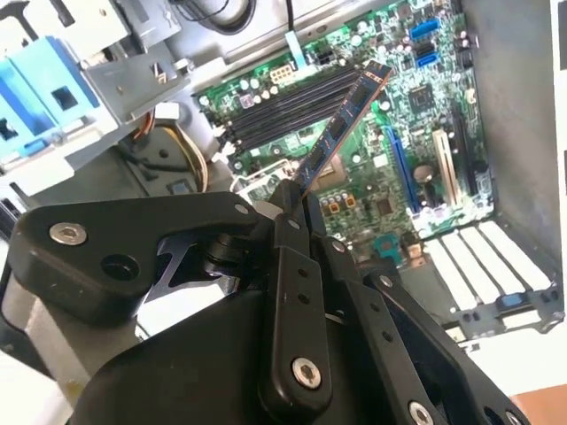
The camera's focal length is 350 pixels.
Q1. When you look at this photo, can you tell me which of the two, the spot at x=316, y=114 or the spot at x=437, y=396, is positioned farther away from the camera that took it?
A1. the spot at x=316, y=114

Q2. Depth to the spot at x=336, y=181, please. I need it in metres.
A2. roughly 0.372 metres

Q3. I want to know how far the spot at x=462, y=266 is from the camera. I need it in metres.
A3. roughly 0.352 metres

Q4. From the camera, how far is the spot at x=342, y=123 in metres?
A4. roughly 0.146 metres

